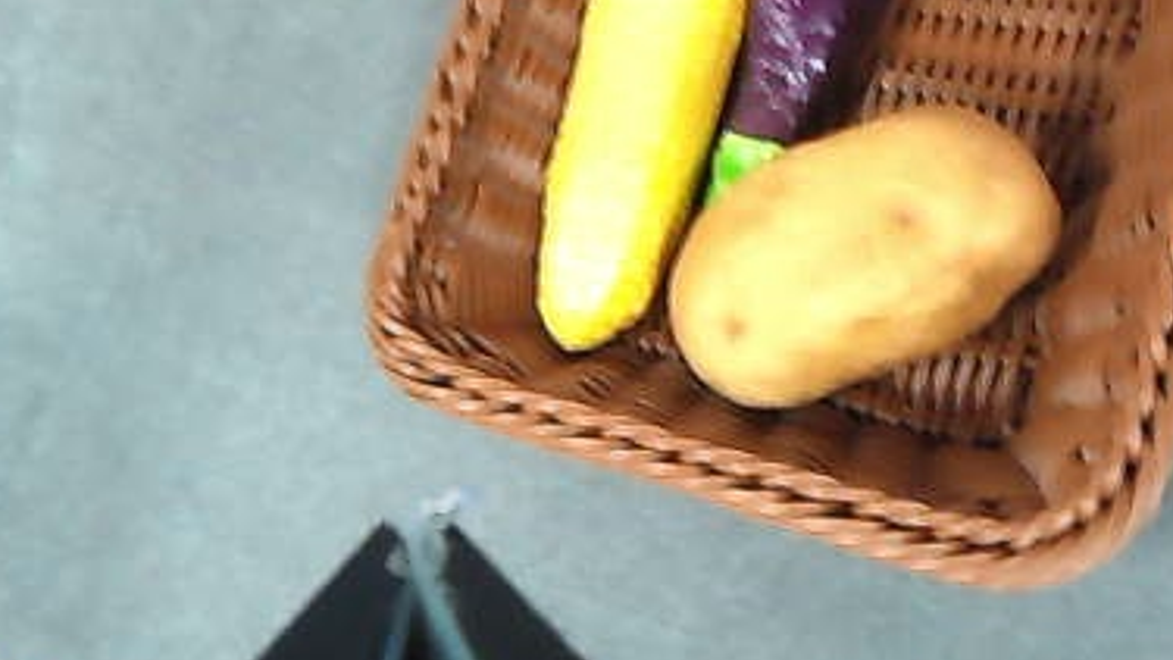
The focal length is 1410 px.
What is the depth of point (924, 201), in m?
0.319
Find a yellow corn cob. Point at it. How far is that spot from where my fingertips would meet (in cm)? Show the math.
Where the fingertips would meet: pixel (433, 552), depth ≈ 13.4 cm
Yellow corn cob: pixel (664, 20), depth ≈ 36.9 cm
Forward = object depth − fingertip depth = 36.9 − 13.4 = 23.5 cm
Right of the fingertips ≈ 6.0 cm
Down from the fingertips ≈ -9.4 cm
Total distance = √(forward² + right² + down²) = √(23.5² + 6.0² + (-9.4)²) = 26.0 cm
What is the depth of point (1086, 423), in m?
0.309
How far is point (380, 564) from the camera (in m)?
0.118
